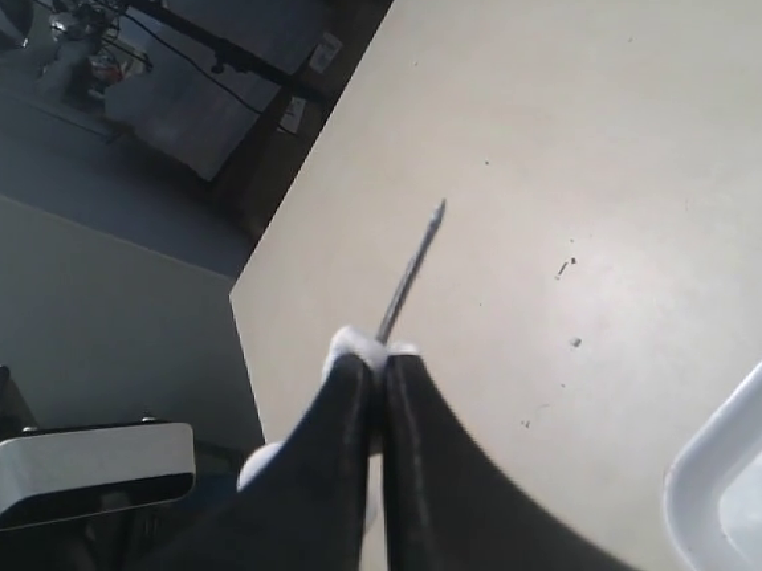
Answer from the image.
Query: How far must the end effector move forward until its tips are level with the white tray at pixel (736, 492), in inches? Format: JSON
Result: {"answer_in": 3.9}
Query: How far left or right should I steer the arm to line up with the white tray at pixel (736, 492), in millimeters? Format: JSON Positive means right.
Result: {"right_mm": 138}
